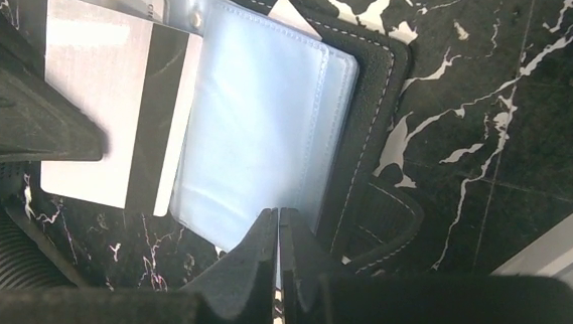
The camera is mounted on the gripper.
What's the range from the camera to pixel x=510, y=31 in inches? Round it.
~4 inches
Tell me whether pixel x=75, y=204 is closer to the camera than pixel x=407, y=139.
no
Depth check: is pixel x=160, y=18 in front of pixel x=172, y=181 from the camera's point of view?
yes
